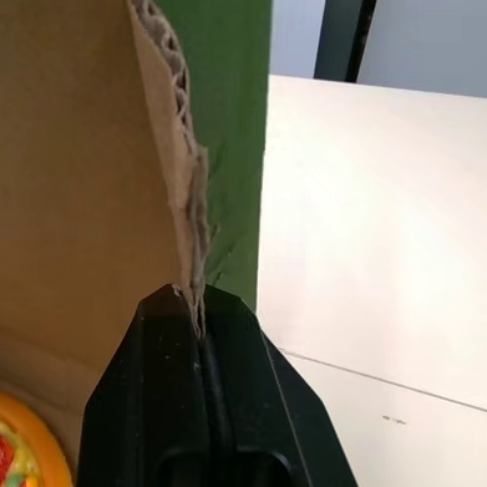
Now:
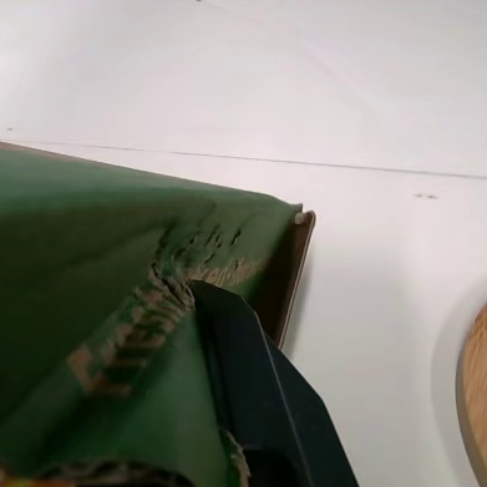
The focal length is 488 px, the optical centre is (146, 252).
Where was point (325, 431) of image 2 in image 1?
on the gripper
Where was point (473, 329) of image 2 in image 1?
out of view
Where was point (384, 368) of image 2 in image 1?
out of view
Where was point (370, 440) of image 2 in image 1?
out of view
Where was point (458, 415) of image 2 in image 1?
out of view
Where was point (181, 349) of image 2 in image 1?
moved
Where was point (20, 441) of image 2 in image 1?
on the gripper
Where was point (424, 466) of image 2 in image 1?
out of view
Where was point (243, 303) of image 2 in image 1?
on the gripper
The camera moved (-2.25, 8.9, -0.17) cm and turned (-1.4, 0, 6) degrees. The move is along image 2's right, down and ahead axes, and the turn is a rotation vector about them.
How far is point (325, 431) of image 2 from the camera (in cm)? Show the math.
Match in image 1: it moves with the camera, so can't triangulate
Depth ≈ 6.3 cm
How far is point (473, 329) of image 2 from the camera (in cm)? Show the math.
Match in image 1: out of view, so can't triangulate
Depth ≈ 21.3 cm
